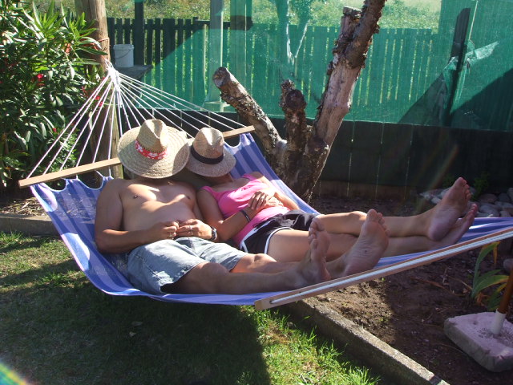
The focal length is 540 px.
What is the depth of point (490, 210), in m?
3.859
